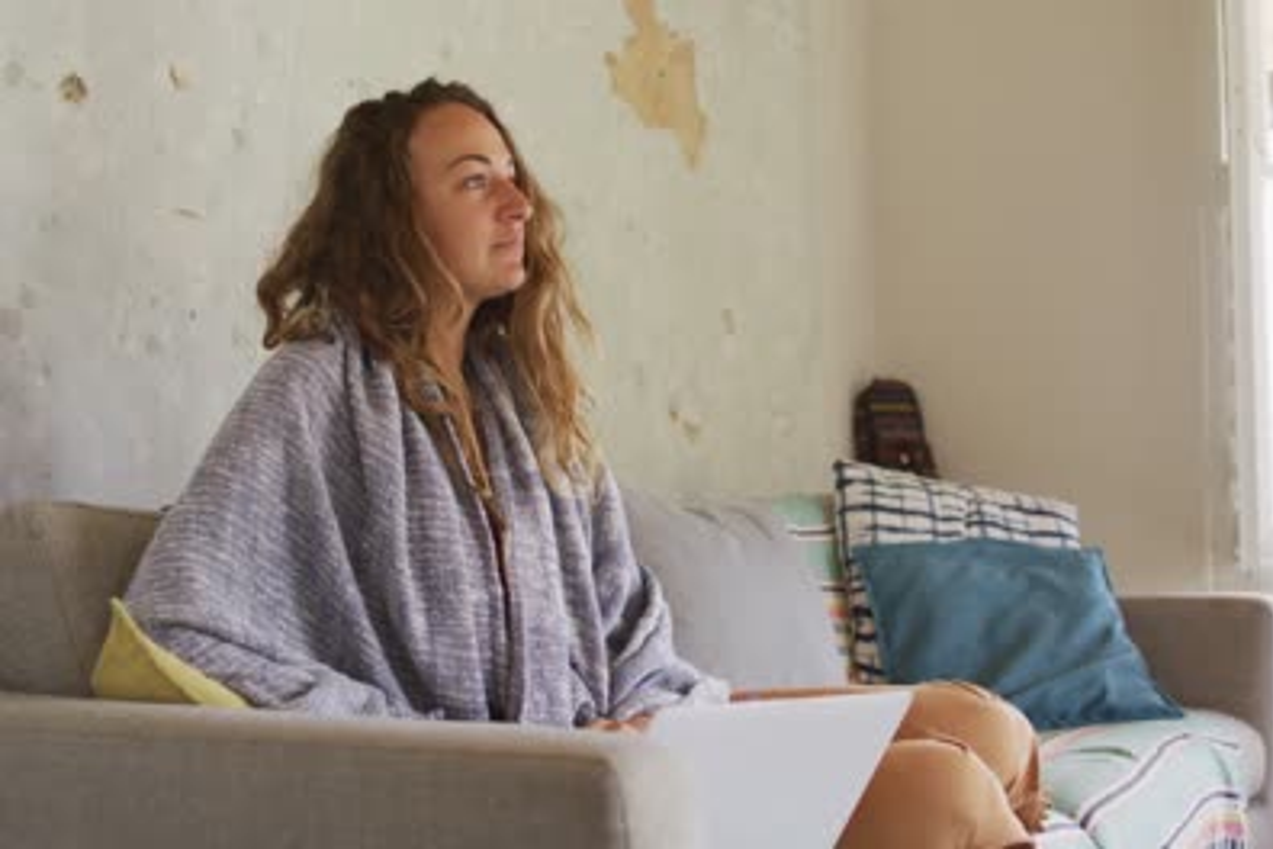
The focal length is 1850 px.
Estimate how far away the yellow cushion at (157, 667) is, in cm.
137.5
